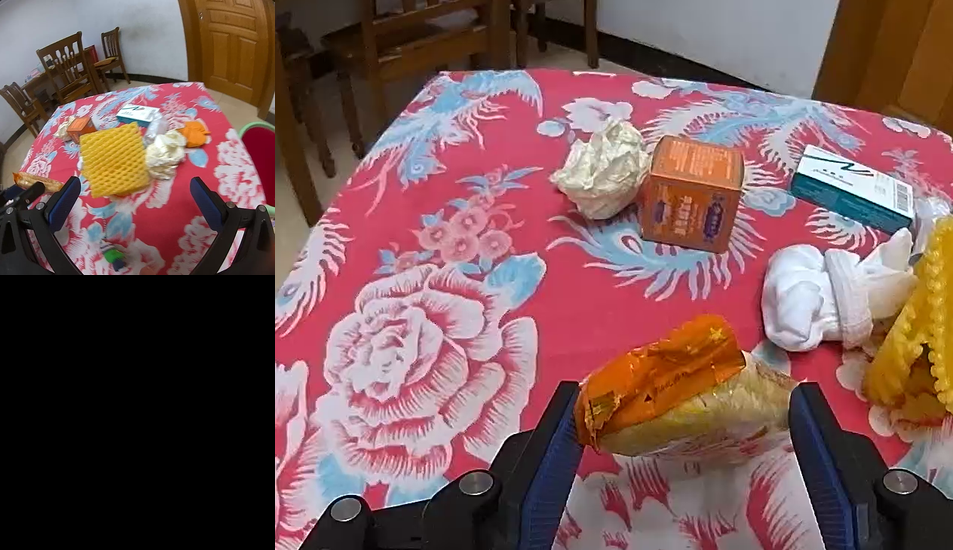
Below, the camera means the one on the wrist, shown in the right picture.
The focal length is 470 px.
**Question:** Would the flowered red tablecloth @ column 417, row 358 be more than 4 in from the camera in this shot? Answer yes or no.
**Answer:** yes

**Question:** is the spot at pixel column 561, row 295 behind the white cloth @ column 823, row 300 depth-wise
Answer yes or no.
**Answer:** yes

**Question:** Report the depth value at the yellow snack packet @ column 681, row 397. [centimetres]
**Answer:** 10.1

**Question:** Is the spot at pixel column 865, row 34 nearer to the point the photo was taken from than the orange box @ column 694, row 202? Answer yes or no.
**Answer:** no

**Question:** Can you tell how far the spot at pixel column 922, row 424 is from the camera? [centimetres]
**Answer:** 17.6

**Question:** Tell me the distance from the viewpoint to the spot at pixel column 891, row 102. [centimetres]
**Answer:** 137.1

